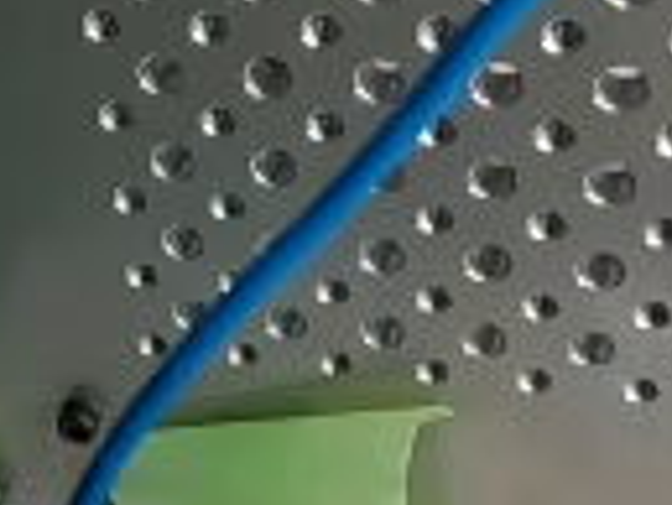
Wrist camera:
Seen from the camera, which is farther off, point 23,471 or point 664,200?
Point 23,471
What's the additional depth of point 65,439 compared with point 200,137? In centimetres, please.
~6.0 centimeters
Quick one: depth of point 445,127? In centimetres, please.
~30.1 centimeters
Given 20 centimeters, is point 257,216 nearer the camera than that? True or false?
False
